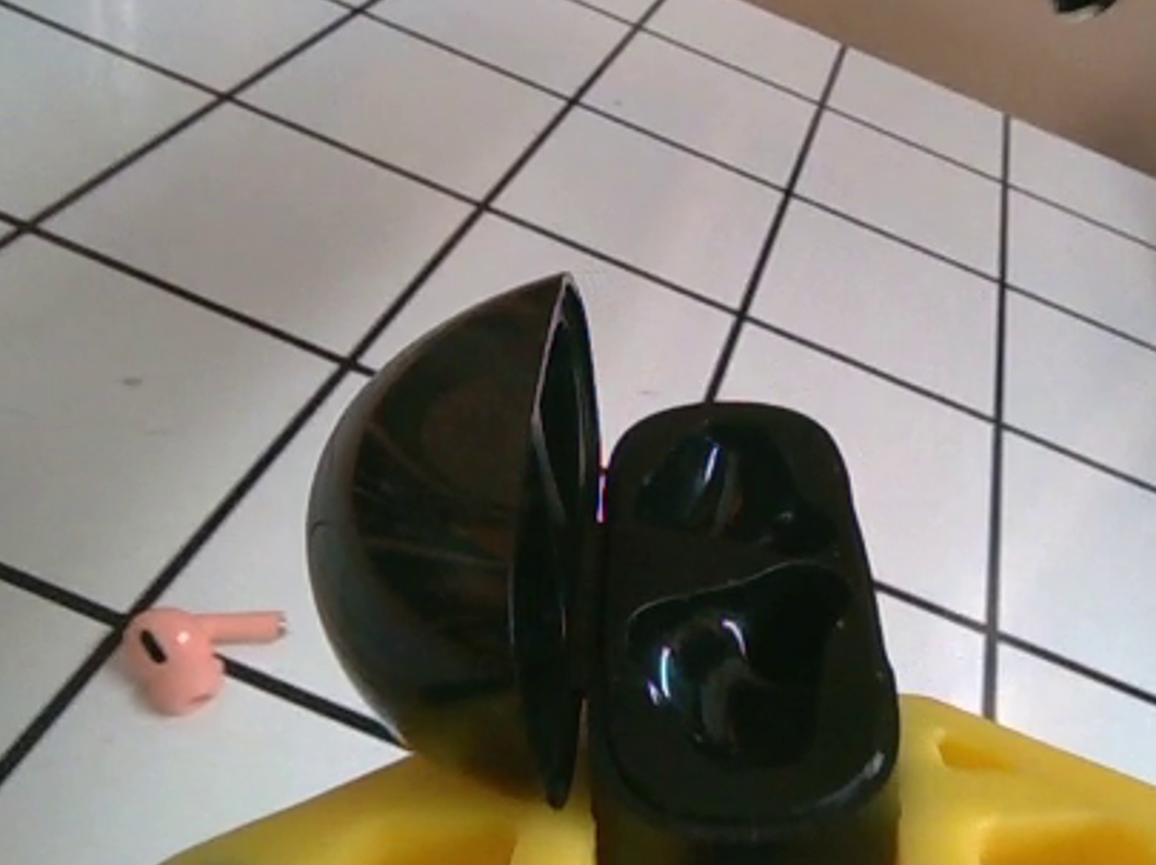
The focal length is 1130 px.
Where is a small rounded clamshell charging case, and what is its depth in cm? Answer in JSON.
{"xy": [503, 595], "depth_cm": 6.4}
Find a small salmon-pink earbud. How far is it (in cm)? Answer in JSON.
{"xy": [166, 652], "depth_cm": 22.7}
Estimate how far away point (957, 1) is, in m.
0.675
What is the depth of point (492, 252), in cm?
38.4
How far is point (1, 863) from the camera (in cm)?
20.0
